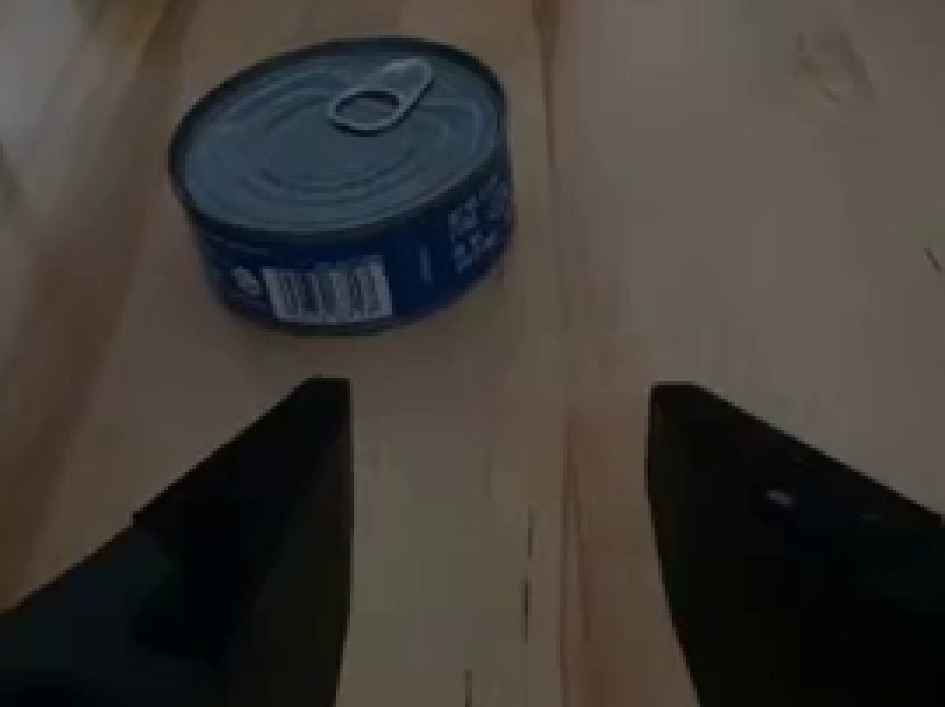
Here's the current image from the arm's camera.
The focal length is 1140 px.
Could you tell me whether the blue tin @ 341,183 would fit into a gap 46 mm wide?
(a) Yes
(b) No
(b)
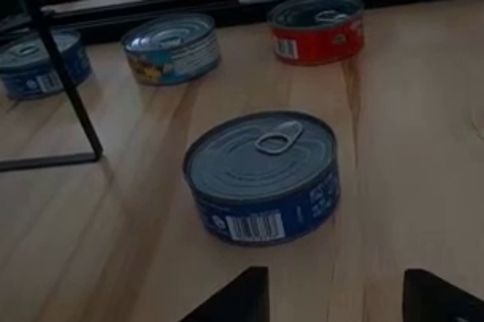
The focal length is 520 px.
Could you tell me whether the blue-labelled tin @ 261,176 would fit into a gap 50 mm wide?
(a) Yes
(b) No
(b)
